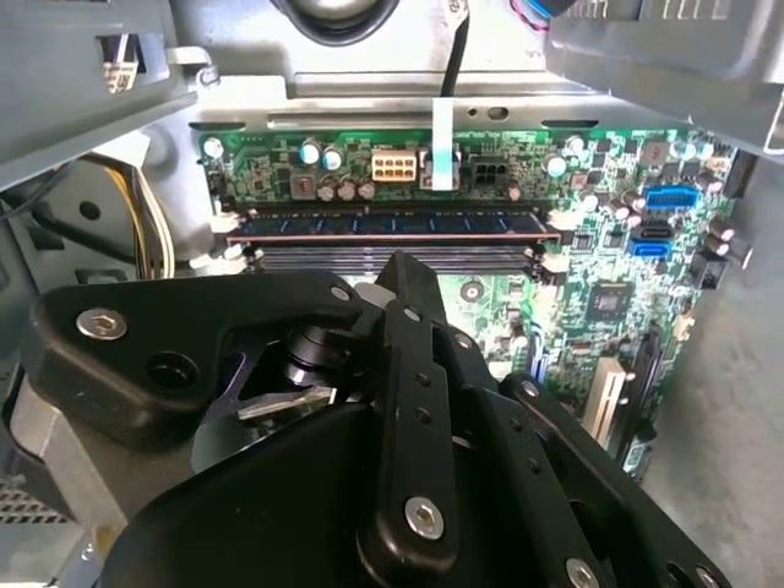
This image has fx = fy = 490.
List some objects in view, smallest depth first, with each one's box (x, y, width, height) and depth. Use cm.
metal computer case: [545, 0, 239, 159], 9.5 cm
black cable: [440, 13, 30, 85], 18.8 cm
black cable: [271, 0, 128, 48], 19.6 cm
black cable: [48, 153, 106, 126], 21.5 cm
green motherboard: [200, 130, 539, 287], 21.5 cm
black cable: [0, 162, 72, 60], 22.6 cm
black cable: [126, 167, 37, 112], 23.6 cm

